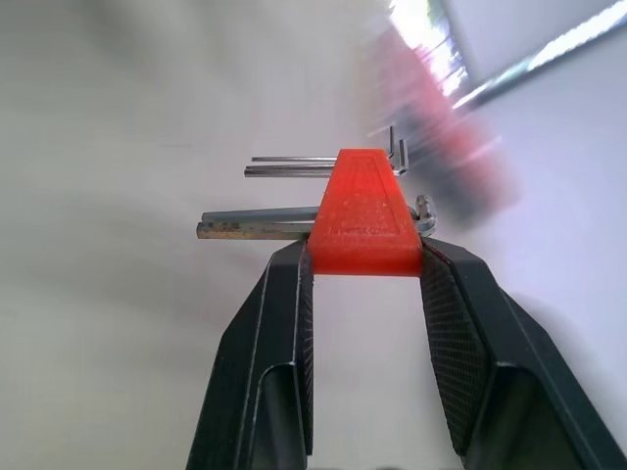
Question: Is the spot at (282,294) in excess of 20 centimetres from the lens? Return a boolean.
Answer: false

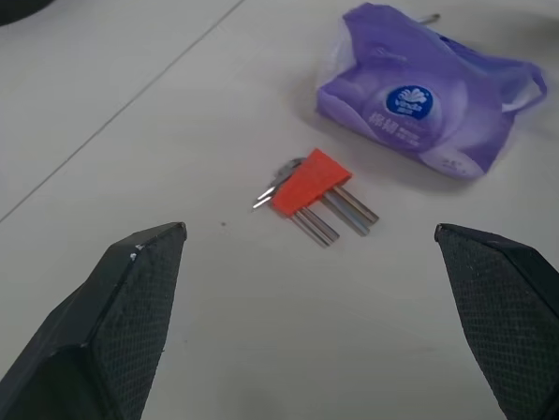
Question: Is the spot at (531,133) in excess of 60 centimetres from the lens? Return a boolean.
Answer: false

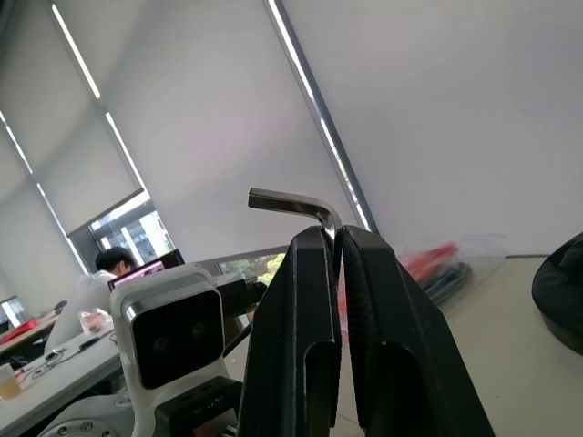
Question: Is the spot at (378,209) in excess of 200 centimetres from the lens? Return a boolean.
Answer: false

